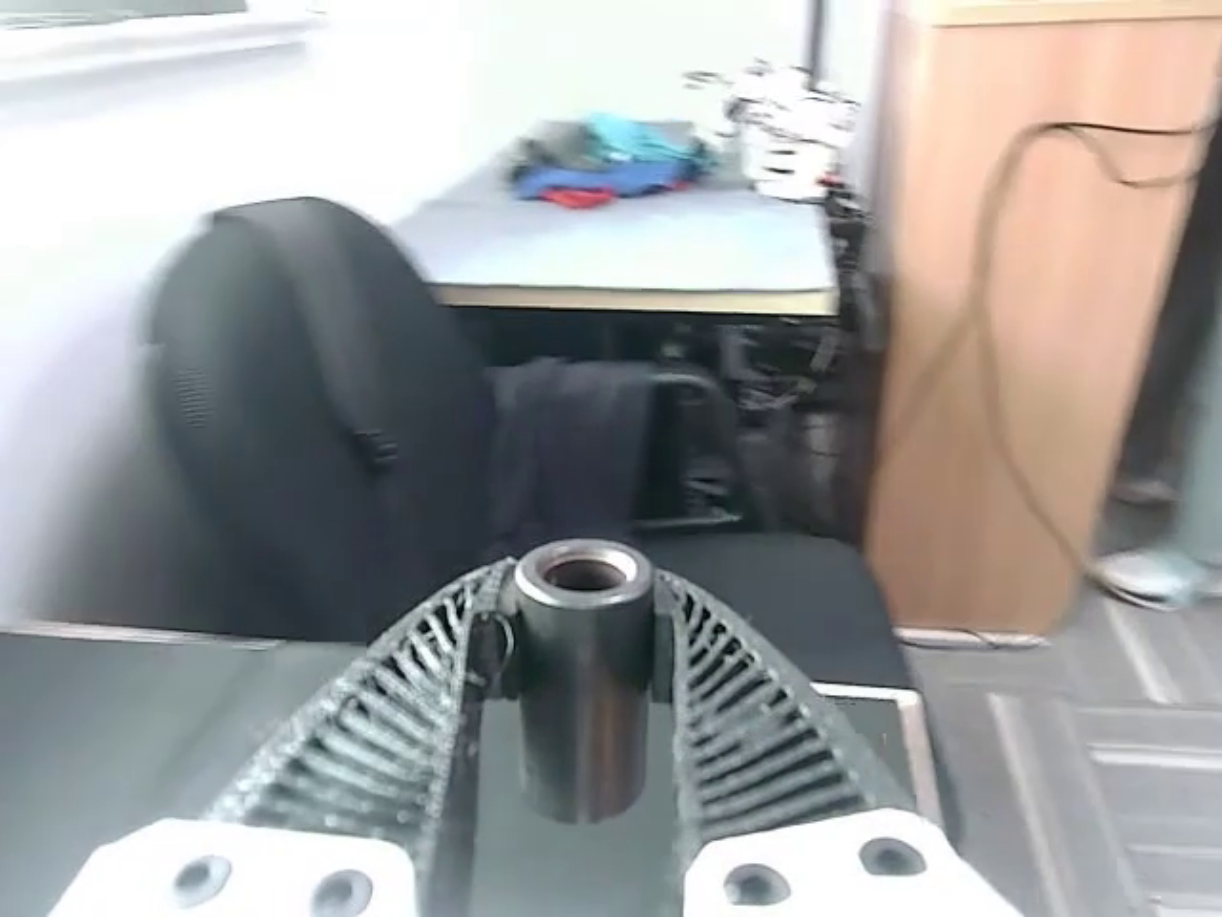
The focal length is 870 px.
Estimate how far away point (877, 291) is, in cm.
96.1
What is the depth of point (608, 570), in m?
0.129
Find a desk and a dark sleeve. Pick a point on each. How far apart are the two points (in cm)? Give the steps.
Desk: pixel (631, 237), depth ≈ 84.8 cm
Dark sleeve: pixel (583, 690), depth ≈ 12.1 cm
Difference in the image plane ≈ 23.9 cm
Depth difference = 84.8 - 12.1 = 72.7 cm
Straight-line distance = sqrt(difference in the image plane^2 + depth difference^2) = sqrt(23.9^2 + 72.7^2) = 76.5 cm
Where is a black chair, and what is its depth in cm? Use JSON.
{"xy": [289, 402], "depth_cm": 54.3}
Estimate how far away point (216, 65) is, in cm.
79.3
